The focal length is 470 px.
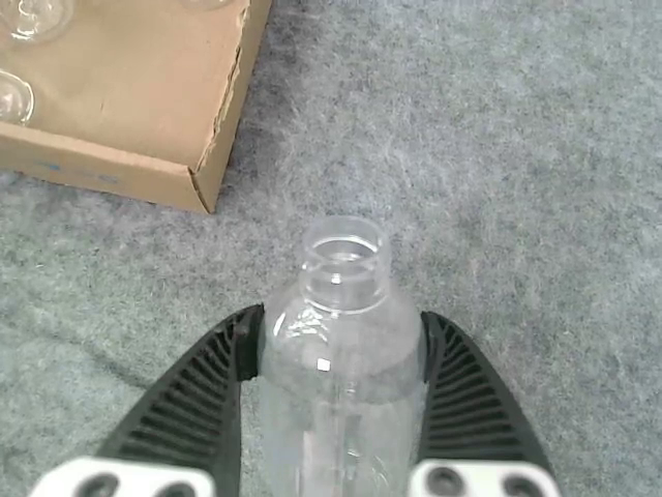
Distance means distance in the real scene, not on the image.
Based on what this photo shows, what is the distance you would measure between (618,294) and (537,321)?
1.80 inches

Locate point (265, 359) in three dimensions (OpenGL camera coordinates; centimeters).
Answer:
(-2.1, -3.1, -13.2)

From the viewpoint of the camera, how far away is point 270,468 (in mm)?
187

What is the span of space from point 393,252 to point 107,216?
13.4 centimetres

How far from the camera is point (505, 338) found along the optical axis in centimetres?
21.8

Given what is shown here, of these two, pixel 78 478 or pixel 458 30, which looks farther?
pixel 458 30

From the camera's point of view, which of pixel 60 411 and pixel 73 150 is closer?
pixel 73 150

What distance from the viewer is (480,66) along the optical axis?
0.851 feet

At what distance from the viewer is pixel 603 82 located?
0.266 metres

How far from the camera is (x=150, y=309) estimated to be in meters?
0.206

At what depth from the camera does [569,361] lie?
0.717 ft

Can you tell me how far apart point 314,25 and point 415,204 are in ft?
0.373

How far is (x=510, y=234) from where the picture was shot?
233 millimetres

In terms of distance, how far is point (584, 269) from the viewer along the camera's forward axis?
0.232 m

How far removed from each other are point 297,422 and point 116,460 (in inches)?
2.69

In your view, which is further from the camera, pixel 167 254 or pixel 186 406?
pixel 167 254

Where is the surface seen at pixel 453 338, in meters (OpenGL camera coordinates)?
(0.030, -0.023, -0.122)

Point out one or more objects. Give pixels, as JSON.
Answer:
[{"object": "uncapped clear bottle", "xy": [341, 351]}]
